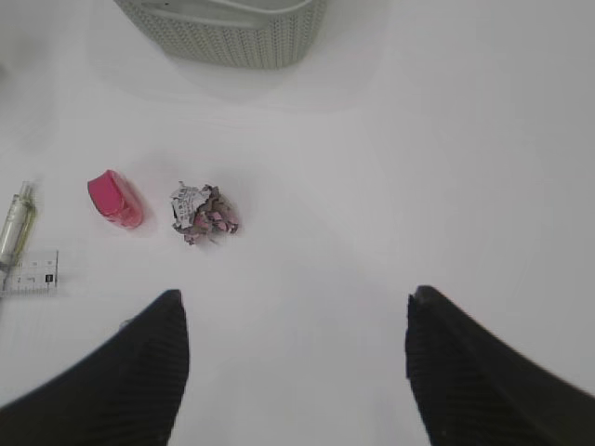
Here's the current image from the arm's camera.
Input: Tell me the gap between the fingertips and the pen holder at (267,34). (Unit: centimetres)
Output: About 21.3 centimeters
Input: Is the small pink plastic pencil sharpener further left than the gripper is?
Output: Yep
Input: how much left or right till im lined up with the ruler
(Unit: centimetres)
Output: Left 17.3 centimeters
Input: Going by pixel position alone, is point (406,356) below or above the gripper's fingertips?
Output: Below
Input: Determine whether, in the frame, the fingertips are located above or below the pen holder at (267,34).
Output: Below
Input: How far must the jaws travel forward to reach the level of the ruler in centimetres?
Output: About 16.7 centimeters
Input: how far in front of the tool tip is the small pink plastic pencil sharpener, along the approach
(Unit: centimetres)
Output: About 17.5 centimeters
